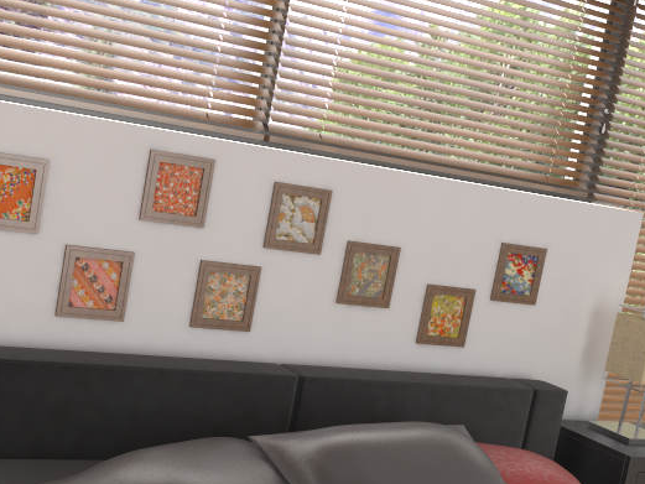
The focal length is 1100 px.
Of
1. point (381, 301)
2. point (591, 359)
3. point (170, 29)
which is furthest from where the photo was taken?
point (591, 359)

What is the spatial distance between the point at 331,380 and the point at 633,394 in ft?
6.14

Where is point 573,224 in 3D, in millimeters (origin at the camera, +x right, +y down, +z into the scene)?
(879, -59, 3910)

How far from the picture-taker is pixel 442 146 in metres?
3.92

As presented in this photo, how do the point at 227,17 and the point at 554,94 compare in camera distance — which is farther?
the point at 554,94

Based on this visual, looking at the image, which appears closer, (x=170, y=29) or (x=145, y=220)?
(x=145, y=220)

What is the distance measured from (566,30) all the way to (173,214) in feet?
6.08

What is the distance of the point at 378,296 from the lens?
353cm

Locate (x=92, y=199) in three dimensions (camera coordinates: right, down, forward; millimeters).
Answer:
(-630, -115, 2981)

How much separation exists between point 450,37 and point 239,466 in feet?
6.05

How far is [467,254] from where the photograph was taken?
3688 mm

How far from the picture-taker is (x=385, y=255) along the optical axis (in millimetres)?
3514

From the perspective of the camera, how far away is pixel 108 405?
2.90 metres

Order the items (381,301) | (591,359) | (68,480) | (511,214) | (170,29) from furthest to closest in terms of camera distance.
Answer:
(591,359) → (511,214) → (381,301) → (170,29) → (68,480)

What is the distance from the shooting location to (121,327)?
3.09 metres

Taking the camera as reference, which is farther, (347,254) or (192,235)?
(347,254)

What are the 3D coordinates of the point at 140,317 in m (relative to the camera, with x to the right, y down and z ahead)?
(-0.52, 0.22, 3.11)

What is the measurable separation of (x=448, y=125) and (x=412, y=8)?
1.54 feet

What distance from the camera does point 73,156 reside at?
2934mm

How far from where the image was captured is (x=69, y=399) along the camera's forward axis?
9.32 ft

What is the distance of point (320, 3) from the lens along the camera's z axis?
3558 millimetres

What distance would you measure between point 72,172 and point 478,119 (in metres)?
1.61

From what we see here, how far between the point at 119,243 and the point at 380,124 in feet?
3.71
